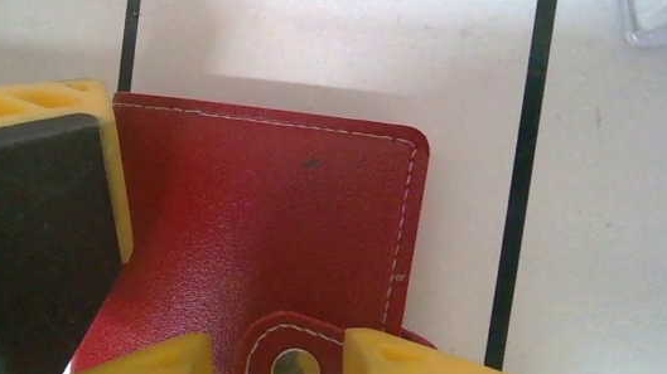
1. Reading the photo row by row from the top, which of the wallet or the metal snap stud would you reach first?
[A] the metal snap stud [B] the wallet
B
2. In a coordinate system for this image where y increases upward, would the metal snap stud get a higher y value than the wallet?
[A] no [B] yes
A
